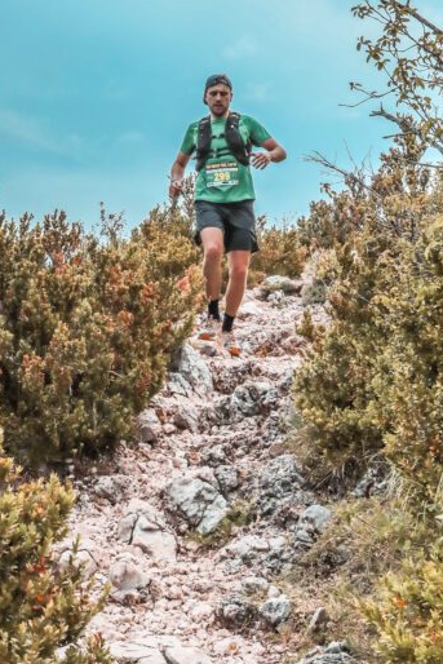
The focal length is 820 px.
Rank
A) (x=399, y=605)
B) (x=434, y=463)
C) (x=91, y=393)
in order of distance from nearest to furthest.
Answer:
1. (x=399, y=605)
2. (x=434, y=463)
3. (x=91, y=393)

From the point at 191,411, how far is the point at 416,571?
14.4 feet

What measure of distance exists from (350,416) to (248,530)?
43.1 inches

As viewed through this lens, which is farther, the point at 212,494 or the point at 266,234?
the point at 266,234

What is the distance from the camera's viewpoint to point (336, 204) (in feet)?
35.7

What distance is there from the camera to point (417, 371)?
4.59 meters

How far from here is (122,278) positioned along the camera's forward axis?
7.72 meters

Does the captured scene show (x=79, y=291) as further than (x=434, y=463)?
Yes

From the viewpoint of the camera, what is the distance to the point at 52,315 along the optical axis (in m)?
6.93

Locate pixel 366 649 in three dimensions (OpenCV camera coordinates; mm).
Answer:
(697, 1523, 4311)

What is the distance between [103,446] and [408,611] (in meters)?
4.03

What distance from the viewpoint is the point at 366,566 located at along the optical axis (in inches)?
196

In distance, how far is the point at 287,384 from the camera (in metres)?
8.20

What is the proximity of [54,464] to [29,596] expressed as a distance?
12.2 ft

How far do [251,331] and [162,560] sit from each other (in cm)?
505

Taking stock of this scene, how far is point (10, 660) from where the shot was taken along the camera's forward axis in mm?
2944

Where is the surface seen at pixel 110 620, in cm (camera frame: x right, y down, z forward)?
(-66, 168, 511)

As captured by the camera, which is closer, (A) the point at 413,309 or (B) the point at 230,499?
(A) the point at 413,309

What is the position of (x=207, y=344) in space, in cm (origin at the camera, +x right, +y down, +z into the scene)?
(-17, 13, 985)

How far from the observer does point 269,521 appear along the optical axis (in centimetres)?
596

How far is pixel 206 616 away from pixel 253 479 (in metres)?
1.53

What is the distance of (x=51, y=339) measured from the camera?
6810 mm

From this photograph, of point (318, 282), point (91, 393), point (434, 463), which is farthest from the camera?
point (318, 282)
